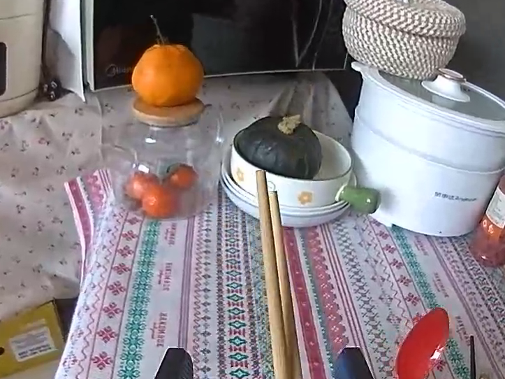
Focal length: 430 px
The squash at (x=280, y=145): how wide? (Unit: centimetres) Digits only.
10.4
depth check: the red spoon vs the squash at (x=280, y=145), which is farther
squash
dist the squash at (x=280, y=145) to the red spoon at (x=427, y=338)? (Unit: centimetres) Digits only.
32.8
